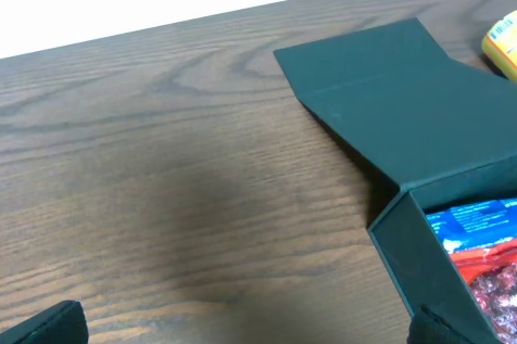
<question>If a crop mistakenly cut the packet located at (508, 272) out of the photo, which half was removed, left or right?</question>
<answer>right</answer>
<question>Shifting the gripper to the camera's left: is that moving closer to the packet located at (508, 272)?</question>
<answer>no</answer>
